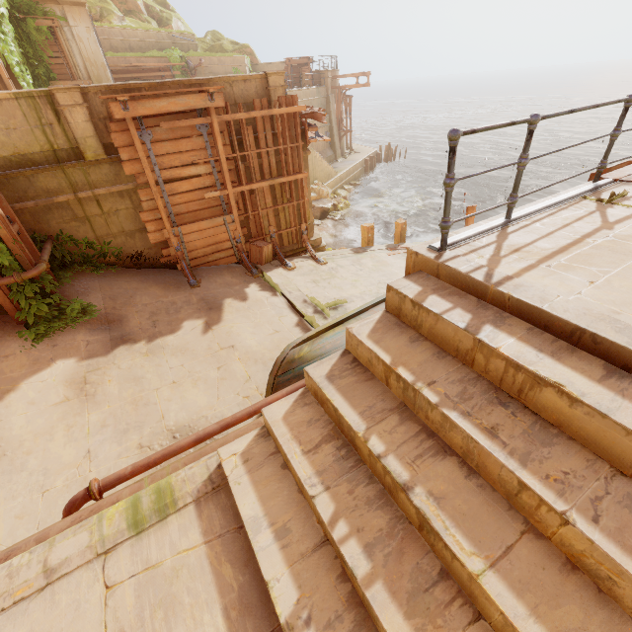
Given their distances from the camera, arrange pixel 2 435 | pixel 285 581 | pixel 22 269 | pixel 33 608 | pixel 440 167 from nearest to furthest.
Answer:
1. pixel 285 581
2. pixel 33 608
3. pixel 2 435
4. pixel 22 269
5. pixel 440 167

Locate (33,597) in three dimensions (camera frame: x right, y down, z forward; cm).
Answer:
(-199, 198, 222)

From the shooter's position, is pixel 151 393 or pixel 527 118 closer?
pixel 527 118

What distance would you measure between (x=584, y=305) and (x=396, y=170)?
38202mm

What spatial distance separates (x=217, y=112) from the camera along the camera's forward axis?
866 cm

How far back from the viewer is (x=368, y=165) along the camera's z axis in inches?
1220

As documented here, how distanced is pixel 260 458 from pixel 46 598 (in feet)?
5.49

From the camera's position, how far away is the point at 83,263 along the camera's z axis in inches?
346

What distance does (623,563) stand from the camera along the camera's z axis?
1.41 metres

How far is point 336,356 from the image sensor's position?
2969mm

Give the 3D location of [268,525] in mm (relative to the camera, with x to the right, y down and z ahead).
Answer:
(-346, 1516, 2283)

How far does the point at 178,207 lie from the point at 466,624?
10206 mm

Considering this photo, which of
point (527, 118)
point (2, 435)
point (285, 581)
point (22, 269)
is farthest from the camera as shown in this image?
point (22, 269)

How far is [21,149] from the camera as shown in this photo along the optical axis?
7254 mm

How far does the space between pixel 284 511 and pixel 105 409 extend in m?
4.89

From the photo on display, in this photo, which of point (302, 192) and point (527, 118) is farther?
point (302, 192)

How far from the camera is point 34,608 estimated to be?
7.14ft

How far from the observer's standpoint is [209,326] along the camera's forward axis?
25.1ft

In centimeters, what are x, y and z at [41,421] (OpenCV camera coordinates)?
(-468, 180, 540)

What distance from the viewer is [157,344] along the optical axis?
7.12 metres

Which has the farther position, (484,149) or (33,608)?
(484,149)

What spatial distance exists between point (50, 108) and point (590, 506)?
10885 mm

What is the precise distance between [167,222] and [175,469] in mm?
7440
